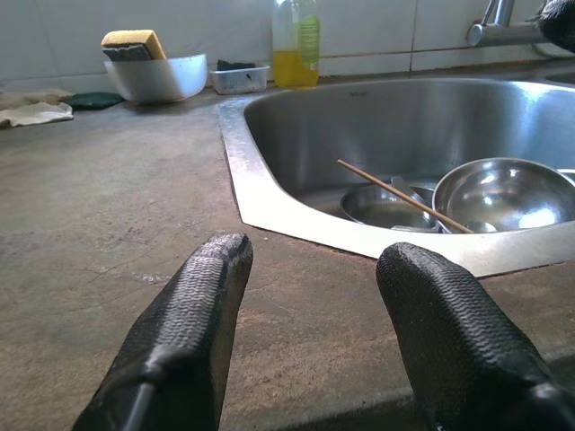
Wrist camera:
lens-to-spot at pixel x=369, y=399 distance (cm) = 10.0
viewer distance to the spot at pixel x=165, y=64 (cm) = 45.3
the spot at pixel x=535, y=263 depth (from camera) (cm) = 14.7
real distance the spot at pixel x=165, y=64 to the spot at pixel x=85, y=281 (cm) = 37.5
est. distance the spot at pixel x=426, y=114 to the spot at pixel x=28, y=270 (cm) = 58.8
